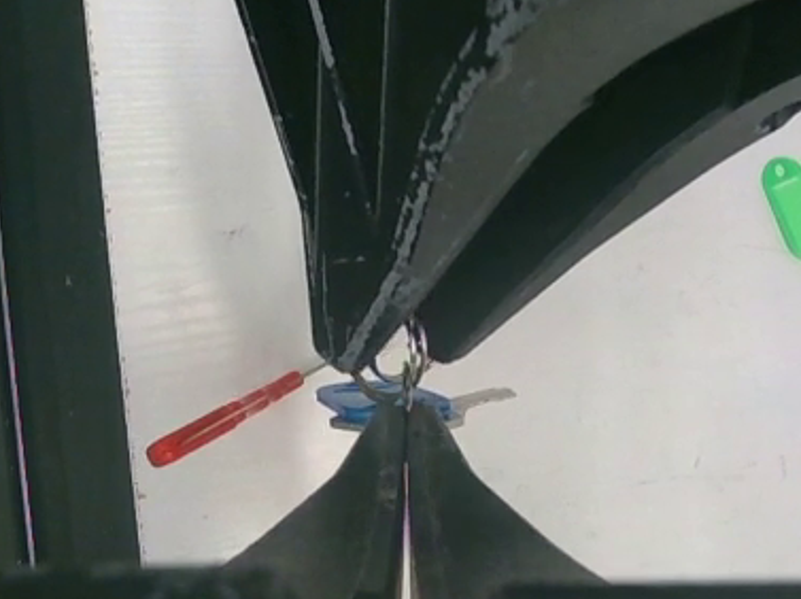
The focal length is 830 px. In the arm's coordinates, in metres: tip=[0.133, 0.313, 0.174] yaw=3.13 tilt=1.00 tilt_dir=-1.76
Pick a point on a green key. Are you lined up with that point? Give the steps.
Green key: pixel (795, 204)
Spot straight below the gripper: (290, 414)
Error right in the picture ≈ 0.221 m
Error up in the picture ≈ 0.093 m
Picture right, in the arm's axes = (cos(yaw), sin(yaw)) = (cos(3.13), sin(3.13)) = (-1.000, 0.012)
Picture up, in the arm's axes = (-sin(yaw), cos(yaw)) = (-0.012, -1.000)
Move = error right × picture right + error up × picture up = 0.221 × (-1.000, 0.012) + 0.093 × (-0.012, -1.000) = (-0.222, -0.090) m
Goal = tip + move = (0.133, 0.313) + (-0.222, -0.090) = (-0.089, 0.223) m
Distance to move = √((-0.222)² + (-0.090)²) = 0.240 m
Lined up (within 0.02 m)? 0.240 ≥ 0.02, so no
